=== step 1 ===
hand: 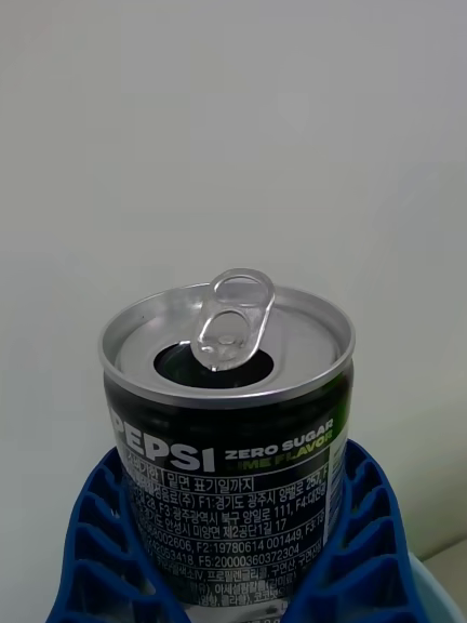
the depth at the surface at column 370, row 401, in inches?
approx. 12.3 inches
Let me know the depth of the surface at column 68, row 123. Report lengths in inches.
approx. 7.4 inches
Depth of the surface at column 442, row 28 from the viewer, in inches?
approx. 9.1 inches
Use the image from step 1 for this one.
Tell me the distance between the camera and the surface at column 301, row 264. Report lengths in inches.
approx. 9.9 inches
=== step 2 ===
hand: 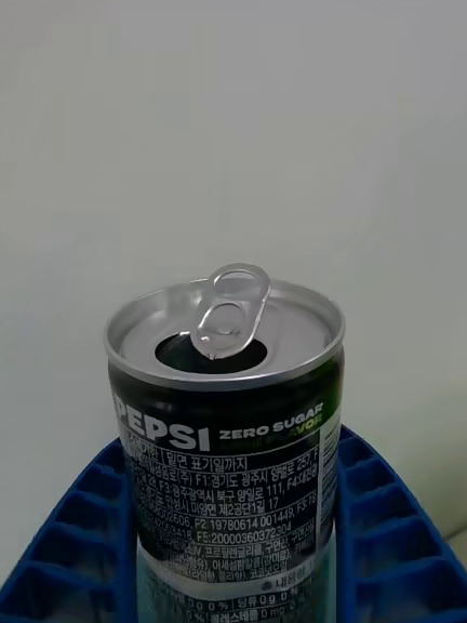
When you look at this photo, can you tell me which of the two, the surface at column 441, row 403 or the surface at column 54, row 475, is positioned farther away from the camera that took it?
the surface at column 441, row 403
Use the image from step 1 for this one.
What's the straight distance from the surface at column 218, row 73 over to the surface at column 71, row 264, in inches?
approx. 4.6 inches
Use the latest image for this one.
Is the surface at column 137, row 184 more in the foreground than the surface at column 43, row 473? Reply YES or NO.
YES
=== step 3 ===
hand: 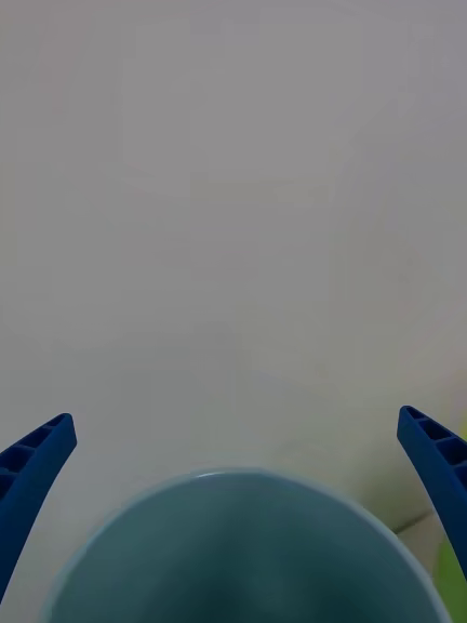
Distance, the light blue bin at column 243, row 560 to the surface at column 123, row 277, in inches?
approx. 7.1 inches
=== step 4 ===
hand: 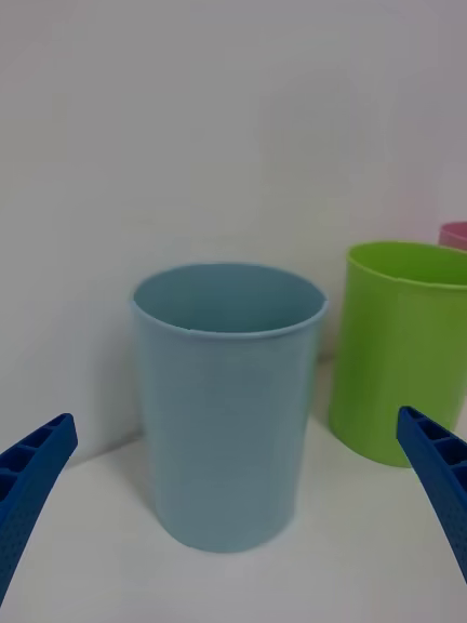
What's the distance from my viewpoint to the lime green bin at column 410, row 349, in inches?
approx. 16.7 inches
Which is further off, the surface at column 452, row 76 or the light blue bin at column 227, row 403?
the surface at column 452, row 76
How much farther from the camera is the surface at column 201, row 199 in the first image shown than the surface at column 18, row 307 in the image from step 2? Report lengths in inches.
1.3 inches
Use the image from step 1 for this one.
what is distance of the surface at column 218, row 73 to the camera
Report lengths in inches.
approx. 7.9 inches
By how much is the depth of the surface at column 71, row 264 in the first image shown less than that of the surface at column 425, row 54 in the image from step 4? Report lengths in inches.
12.9 inches
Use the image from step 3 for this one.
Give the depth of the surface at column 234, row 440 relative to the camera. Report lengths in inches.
approx. 11.9 inches
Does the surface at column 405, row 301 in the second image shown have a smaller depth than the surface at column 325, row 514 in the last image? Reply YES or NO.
YES
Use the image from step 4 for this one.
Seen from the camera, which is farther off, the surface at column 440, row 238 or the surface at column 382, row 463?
the surface at column 440, row 238
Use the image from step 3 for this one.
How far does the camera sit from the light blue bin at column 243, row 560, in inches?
approx. 9.9 inches
